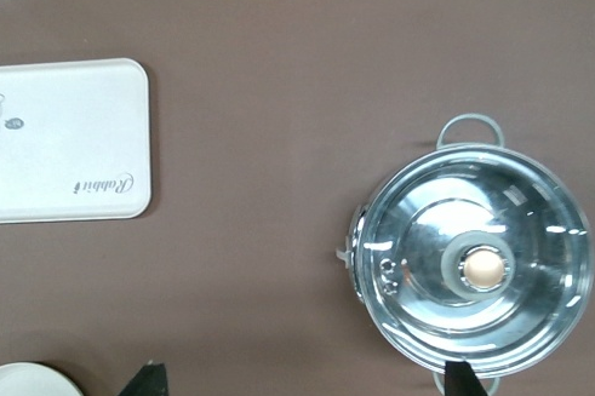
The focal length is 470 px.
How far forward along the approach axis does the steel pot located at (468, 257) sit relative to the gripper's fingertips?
Around 26.9 cm

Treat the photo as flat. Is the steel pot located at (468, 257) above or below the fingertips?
Above

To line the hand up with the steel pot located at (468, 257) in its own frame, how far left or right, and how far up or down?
Right by 13.5 cm, down by 2.5 cm

